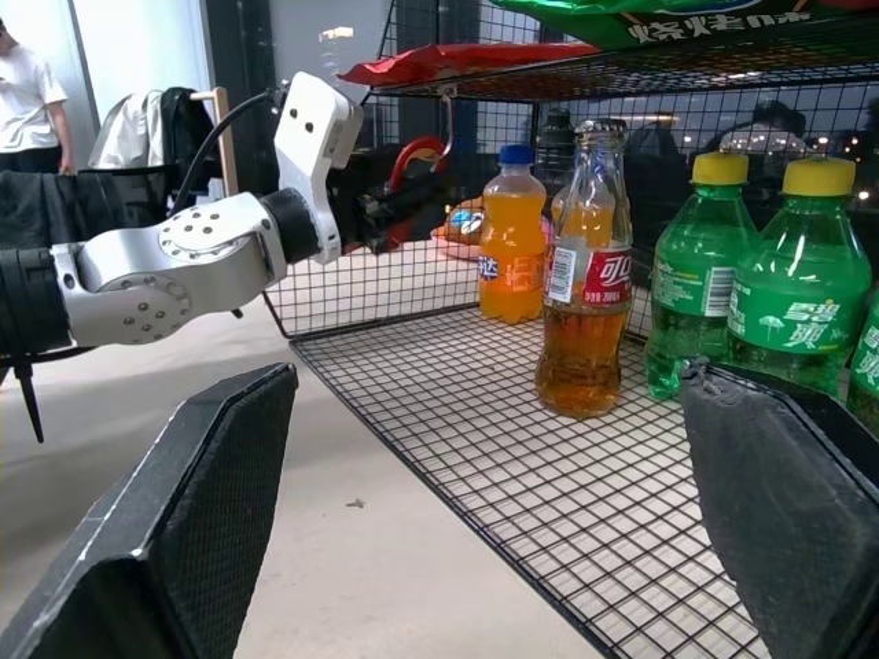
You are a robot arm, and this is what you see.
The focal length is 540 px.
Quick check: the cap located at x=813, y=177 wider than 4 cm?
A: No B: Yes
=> A
